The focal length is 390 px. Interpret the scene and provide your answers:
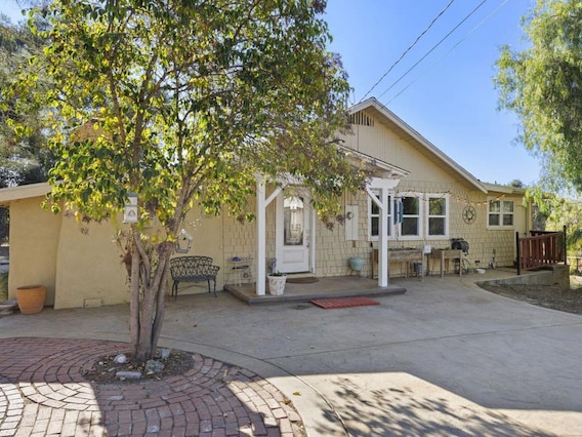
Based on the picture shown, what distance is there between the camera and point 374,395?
12.1 feet

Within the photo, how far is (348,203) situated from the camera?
1029cm

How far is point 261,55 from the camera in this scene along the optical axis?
150 inches

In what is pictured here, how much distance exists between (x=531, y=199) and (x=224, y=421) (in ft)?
38.8

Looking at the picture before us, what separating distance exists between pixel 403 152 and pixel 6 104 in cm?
979

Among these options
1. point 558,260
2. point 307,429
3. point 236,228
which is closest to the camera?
point 307,429

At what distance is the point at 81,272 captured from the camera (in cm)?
708

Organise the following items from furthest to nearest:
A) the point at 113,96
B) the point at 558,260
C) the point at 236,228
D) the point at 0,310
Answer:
the point at 558,260 > the point at 236,228 > the point at 0,310 > the point at 113,96

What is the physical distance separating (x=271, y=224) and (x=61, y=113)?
19.0 ft

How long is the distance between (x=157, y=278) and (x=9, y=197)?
410 centimetres

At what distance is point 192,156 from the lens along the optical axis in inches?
152

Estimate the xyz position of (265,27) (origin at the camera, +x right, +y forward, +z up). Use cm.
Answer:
(-27, 406, 202)

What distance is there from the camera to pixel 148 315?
4.12 m

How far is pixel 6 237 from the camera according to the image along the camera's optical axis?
23191 millimetres

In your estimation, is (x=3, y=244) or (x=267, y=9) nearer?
(x=267, y=9)

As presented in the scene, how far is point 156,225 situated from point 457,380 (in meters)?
5.90

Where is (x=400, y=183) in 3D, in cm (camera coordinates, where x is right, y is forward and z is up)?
(311, 1117, 101)

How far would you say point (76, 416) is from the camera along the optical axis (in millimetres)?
3038

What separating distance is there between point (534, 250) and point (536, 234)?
4.10ft

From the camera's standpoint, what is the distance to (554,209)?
10.2 m

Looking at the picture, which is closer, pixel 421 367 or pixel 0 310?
pixel 421 367

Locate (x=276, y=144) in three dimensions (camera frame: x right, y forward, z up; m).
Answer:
(-0.17, 4.24, 0.82)

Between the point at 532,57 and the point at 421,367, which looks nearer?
the point at 421,367
